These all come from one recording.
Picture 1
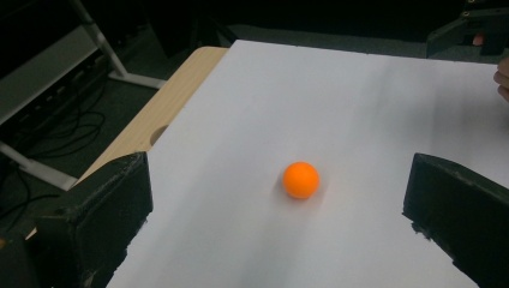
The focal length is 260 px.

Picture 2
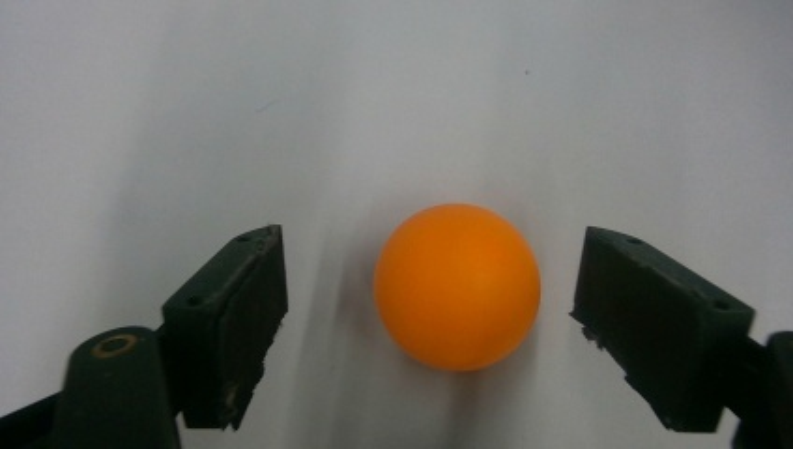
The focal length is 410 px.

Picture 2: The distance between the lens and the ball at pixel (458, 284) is 8.5 cm.
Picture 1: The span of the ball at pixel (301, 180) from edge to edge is 4.0 cm.
